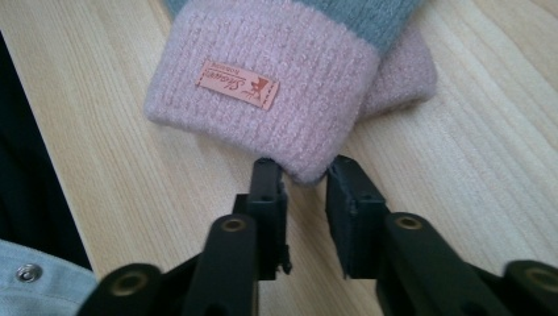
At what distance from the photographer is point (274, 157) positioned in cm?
9.8

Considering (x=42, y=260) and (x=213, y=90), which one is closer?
(x=213, y=90)

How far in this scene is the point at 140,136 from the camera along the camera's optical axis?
0.460 feet

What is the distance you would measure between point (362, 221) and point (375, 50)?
2.61 inches

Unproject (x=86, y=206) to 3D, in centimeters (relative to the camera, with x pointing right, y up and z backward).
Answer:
(-9.6, -2.4, -14.1)

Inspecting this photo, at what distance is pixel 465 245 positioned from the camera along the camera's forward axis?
113 mm

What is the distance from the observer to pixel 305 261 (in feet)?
0.399

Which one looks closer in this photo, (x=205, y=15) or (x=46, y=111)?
(x=205, y=15)

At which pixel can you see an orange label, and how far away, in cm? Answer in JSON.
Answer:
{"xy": [238, 83], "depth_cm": 10.5}

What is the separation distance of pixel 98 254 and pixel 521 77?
0.205 meters

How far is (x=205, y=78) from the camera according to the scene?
4.22 inches

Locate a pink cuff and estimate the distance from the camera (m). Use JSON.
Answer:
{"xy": [277, 99], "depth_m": 0.105}

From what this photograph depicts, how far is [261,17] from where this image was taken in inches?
4.14

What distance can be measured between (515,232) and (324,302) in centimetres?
8.0

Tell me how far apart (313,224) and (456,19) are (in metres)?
0.108

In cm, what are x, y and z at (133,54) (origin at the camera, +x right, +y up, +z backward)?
(-7.4, 5.3, -14.6)

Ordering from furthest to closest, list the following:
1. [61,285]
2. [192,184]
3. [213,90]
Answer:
[61,285] > [192,184] > [213,90]

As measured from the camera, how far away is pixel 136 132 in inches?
5.54

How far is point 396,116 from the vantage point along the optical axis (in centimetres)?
12.3
